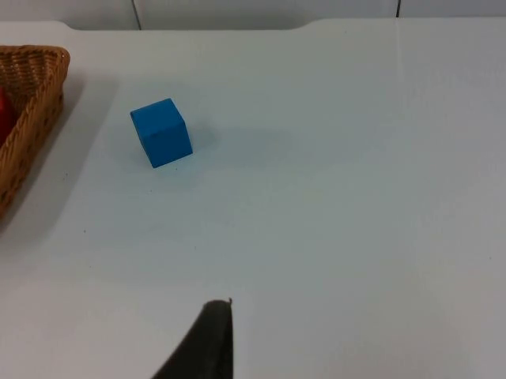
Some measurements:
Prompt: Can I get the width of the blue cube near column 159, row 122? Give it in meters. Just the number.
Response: 0.05

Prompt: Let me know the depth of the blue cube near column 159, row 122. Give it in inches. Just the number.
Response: 21

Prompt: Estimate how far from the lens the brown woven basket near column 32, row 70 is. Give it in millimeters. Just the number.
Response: 630

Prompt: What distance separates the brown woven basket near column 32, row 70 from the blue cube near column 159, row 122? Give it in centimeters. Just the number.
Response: 23

